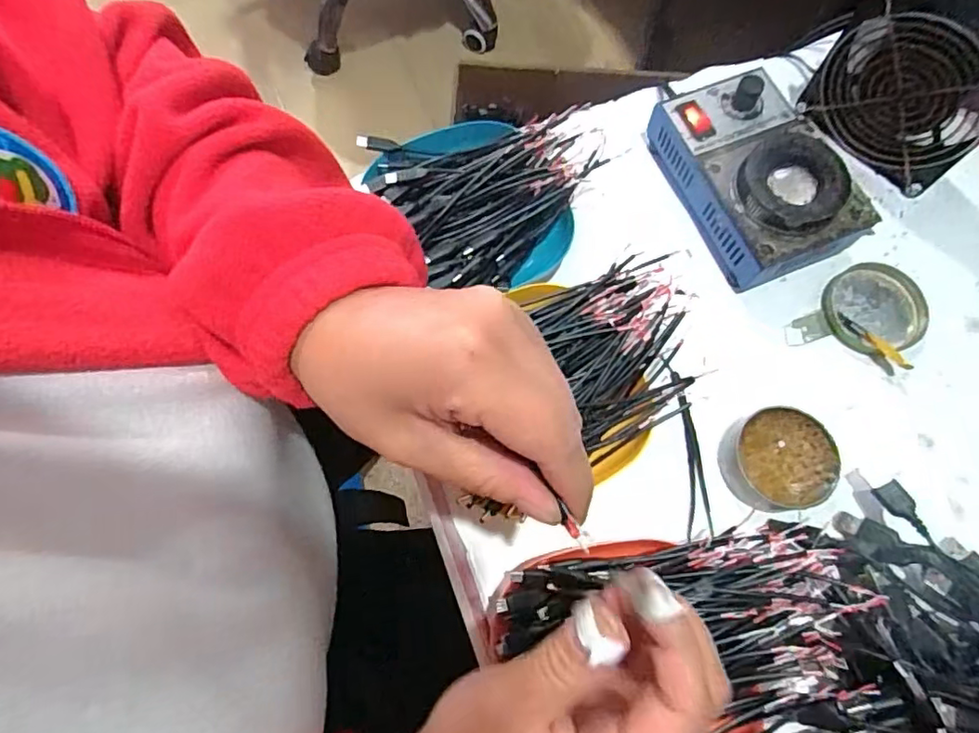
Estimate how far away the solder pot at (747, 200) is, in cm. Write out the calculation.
Edges: (706, 86), (812, 264)
Actual span ≈ 14.9 cm
Span in pixels = √((812 - 706)² + (264 - 86)²) = 207 px
Focal length ≈ 600 px
Depth = focal length · actual span / span in pixels = 600 · 14.9 / 207 = 43.2 cm
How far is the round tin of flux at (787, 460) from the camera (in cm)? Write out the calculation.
Edges: (717, 460), (841, 460)
Actual span ≈ 7.9 cm
Span in pixels = 841 - 717 = 124 px
Depth = focal length · actual span / span in pixels = 600 · 7.9 / 124 = 38.2 cm
